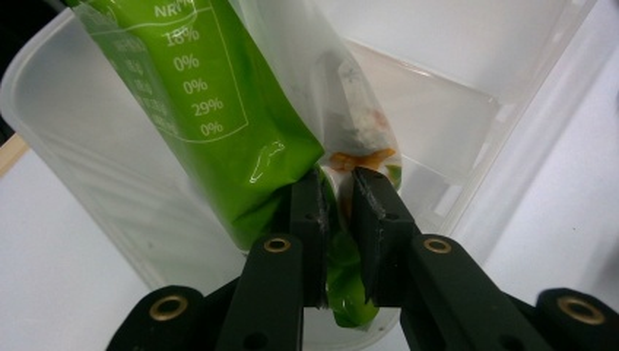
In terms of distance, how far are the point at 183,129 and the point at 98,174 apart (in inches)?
6.72

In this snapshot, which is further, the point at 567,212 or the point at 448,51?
the point at 448,51

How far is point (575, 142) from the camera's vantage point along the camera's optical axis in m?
0.147

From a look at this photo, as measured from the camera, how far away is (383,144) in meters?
0.086

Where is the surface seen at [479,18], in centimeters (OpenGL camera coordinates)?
(10.0, 9.2, -18.5)

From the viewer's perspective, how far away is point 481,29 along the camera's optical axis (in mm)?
182

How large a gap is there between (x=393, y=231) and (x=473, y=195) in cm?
9.3

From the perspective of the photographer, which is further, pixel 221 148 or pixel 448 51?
pixel 448 51

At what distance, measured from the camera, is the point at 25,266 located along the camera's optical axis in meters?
0.185

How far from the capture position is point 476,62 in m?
0.174

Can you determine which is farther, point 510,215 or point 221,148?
point 510,215

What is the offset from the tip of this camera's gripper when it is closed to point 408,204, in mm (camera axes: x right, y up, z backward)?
(38, -6, -38)

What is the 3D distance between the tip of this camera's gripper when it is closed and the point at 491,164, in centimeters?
8.4

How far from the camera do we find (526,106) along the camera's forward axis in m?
0.157

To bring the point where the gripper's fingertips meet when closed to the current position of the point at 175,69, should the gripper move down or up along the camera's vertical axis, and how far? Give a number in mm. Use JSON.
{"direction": "up", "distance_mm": 28}

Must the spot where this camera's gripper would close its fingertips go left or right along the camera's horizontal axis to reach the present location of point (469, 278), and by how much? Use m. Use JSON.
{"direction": "right", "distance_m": 0.020}

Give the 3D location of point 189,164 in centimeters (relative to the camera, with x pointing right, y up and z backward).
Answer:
(-2.9, 0.3, -7.7)

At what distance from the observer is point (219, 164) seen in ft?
0.242

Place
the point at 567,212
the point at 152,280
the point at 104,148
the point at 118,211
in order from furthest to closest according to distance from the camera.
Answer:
the point at 104,148, the point at 118,211, the point at 152,280, the point at 567,212

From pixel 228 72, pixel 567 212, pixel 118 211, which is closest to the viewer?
pixel 228 72

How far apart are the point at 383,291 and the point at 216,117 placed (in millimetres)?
55

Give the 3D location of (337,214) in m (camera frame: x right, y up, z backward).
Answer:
(0.008, -0.011, -0.094)

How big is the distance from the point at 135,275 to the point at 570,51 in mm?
258

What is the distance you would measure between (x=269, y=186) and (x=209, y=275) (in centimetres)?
10.0

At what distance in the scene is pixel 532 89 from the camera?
161 mm

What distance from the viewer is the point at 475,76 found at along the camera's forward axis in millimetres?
171

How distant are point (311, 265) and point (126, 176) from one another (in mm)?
167
